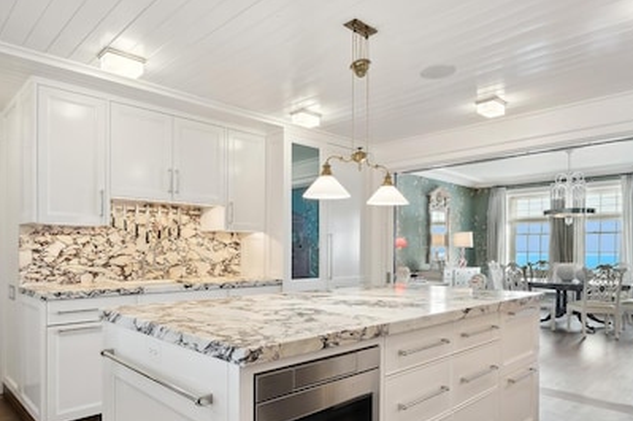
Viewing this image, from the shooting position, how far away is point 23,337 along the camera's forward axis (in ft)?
10.1

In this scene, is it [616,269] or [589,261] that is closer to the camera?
[616,269]

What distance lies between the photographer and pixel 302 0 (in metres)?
2.40

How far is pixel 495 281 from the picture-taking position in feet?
26.9

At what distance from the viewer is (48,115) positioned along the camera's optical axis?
309 cm

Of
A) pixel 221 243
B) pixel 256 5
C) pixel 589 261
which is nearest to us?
pixel 256 5

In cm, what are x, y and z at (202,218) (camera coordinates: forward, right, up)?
(440, -112, -9)

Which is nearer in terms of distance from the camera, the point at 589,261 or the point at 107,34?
the point at 107,34

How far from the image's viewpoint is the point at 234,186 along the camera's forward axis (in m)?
4.30

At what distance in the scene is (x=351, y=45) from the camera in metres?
2.92

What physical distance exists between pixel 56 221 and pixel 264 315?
2.06 m

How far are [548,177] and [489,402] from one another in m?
8.02

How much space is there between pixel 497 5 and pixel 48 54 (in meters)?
2.62

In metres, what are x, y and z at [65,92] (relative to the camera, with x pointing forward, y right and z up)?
(3.19, -1.77, 0.82)

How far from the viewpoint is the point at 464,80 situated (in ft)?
11.6

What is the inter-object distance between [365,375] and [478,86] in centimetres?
270

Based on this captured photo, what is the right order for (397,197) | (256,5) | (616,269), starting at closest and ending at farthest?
(256,5), (397,197), (616,269)

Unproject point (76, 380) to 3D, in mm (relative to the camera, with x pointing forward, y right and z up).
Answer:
(2834, -1596, -1128)

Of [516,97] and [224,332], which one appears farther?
[516,97]

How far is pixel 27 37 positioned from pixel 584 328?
7214 mm

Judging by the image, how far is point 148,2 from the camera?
235 centimetres

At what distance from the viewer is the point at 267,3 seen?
7.94 feet

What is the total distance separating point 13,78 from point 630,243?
950cm
